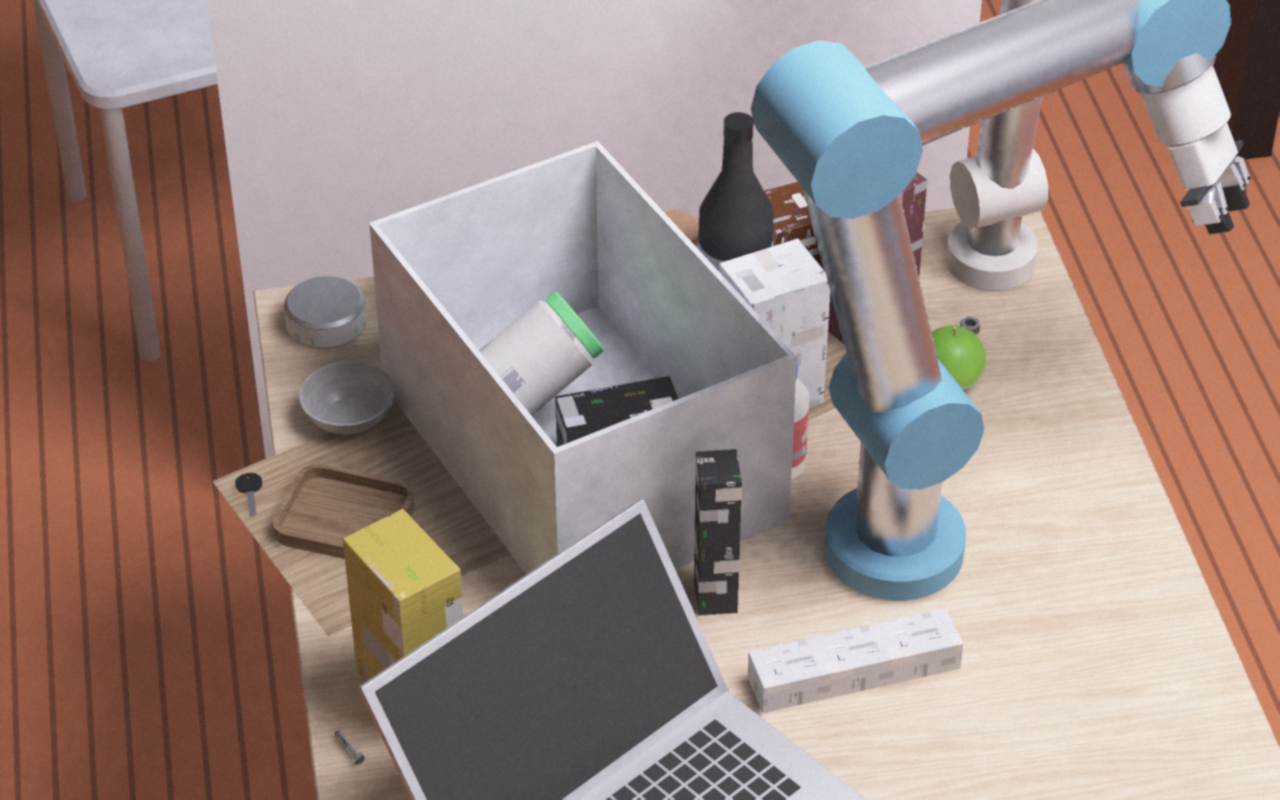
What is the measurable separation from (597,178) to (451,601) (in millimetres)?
579

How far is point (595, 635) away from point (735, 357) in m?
0.364

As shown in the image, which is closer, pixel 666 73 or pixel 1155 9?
pixel 1155 9

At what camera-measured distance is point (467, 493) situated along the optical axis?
2.880 meters

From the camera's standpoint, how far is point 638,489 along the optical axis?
2.706 metres

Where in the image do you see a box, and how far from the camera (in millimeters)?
(717, 531), 2687 millimeters

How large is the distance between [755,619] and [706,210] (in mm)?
427

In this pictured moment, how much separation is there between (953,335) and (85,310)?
153.9 cm

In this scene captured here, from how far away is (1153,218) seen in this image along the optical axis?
4179 millimetres

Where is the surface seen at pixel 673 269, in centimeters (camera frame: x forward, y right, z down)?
(287.9, 3.3, -13.0)

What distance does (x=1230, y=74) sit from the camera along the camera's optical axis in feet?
13.808

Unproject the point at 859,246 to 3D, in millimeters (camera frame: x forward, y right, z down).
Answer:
(2472, 188, -132)

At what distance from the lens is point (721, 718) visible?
2655 mm

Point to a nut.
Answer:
(972, 323)

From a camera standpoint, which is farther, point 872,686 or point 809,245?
point 809,245

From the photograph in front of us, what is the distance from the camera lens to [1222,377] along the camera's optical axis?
154.69 inches

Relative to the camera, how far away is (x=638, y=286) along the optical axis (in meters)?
2.974

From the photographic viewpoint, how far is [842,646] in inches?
105.76

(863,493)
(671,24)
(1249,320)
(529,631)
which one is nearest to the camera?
(529,631)
